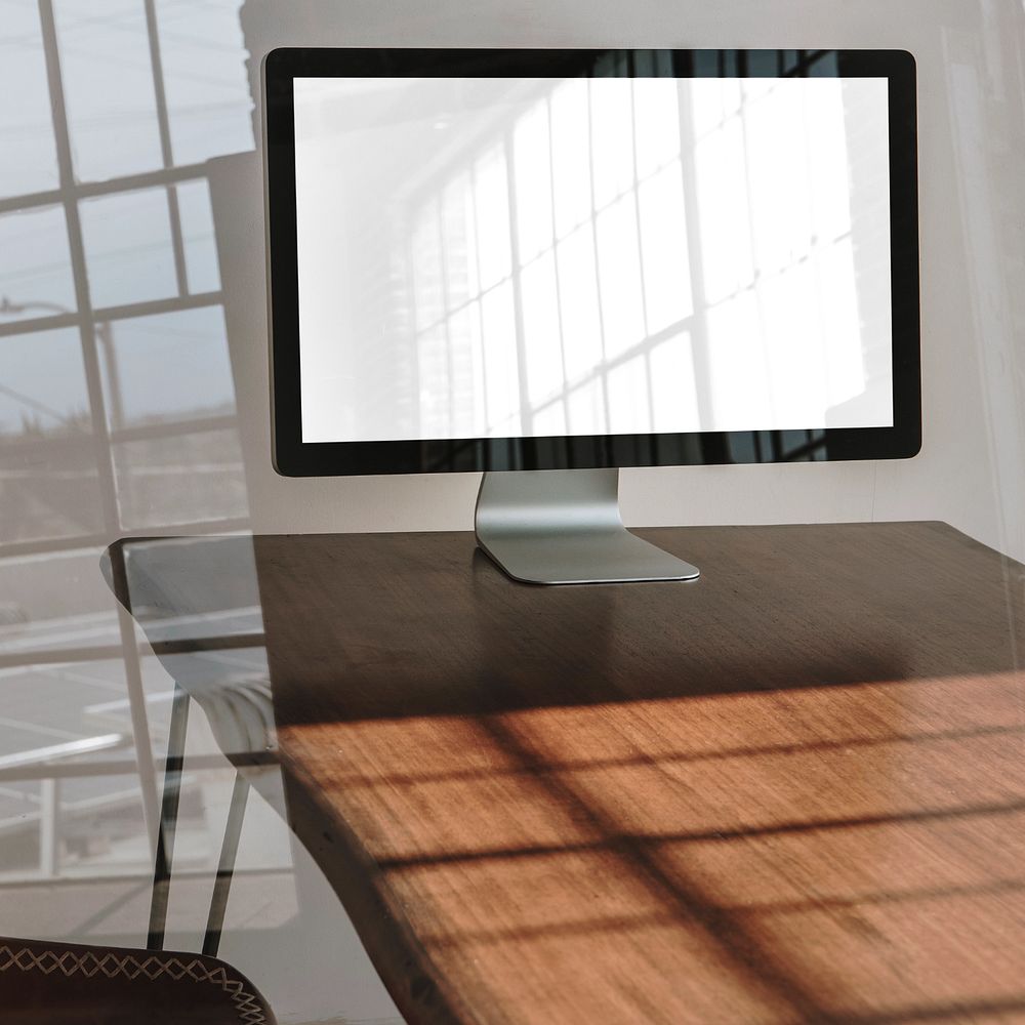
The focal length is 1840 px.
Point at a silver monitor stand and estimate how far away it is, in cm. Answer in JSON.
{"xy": [565, 529], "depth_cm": 187.9}
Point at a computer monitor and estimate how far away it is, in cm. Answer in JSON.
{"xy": [586, 274], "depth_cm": 177.3}
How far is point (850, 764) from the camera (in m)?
1.34
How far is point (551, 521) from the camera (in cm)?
187.9
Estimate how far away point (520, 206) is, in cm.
176.0
